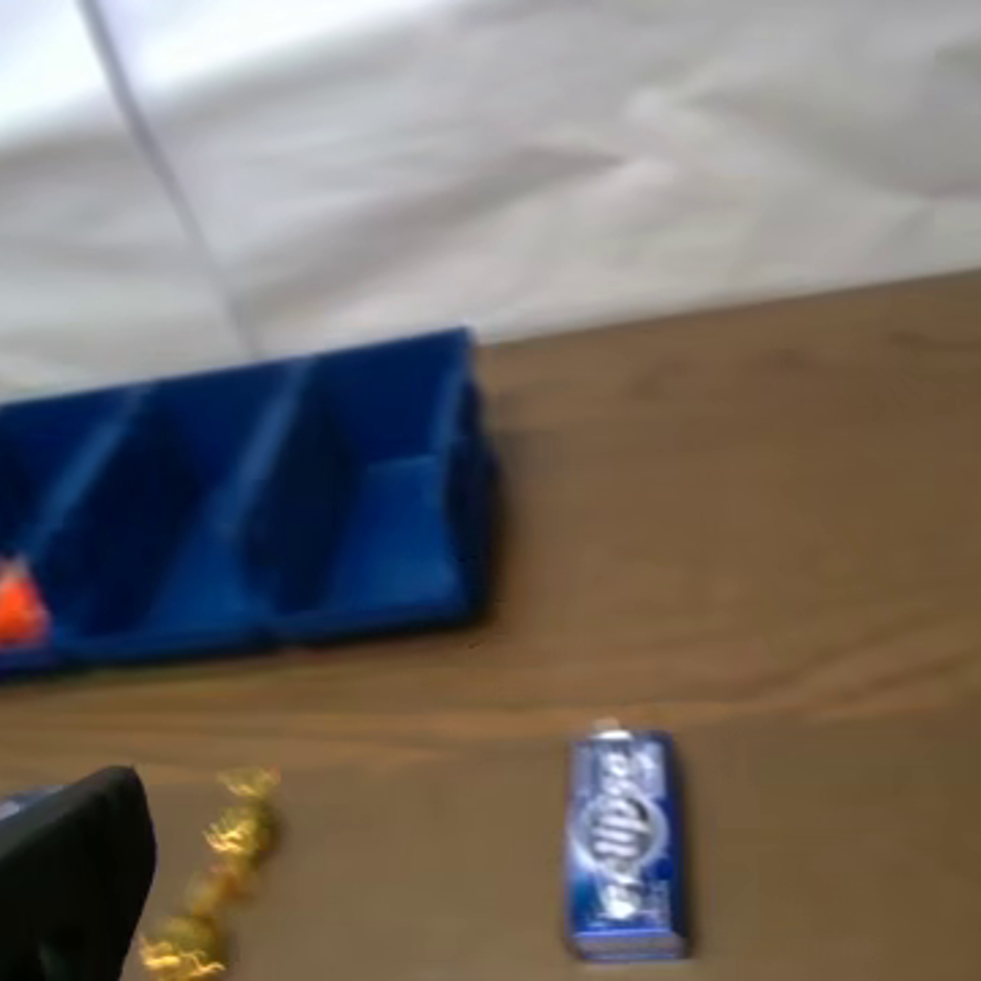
Ignoring sideways offset, the blue mint box near (625, 813) is ahead of the fingertips along the gripper's pointing direction by 0.151 metres.
Lining my fingers up with the blue mint box near (625, 813) takes a sideways move of 0.013 metres to the right.
The axial distance from the jaws to the blue tray near (238, 505) is 0.275 metres.
The gripper's vertical error to the blue mint box near (625, 813), expressed in its own frame, is 0.173 metres down.
